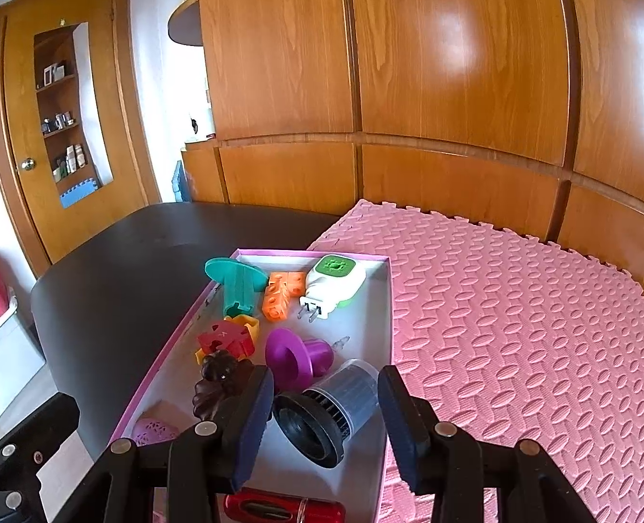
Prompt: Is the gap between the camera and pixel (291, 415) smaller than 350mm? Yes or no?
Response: yes

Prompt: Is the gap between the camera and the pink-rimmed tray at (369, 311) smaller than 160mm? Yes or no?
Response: no

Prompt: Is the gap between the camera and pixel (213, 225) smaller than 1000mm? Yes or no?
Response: yes

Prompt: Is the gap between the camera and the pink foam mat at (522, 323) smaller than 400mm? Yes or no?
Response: yes

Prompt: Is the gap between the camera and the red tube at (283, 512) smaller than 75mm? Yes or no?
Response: no

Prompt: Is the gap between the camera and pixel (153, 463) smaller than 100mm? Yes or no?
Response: yes

